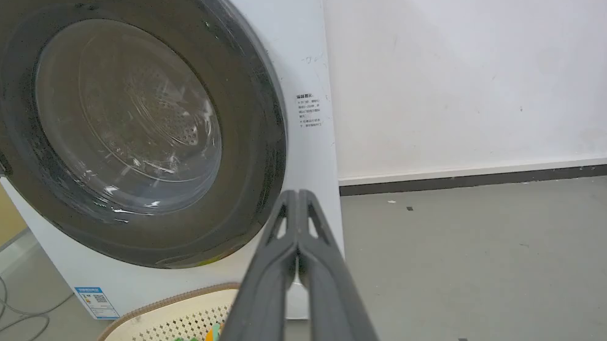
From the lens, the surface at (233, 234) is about 472mm away.
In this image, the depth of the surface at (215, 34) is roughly 348mm.
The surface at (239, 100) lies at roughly 384mm from the camera.
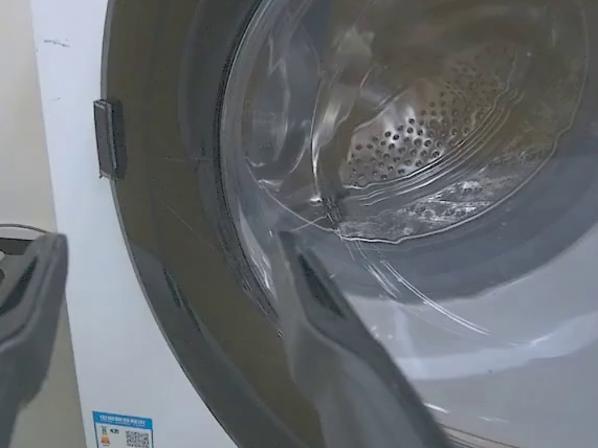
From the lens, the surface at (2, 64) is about 869mm away.
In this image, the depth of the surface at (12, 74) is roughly 880mm.
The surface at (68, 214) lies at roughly 421mm from the camera.
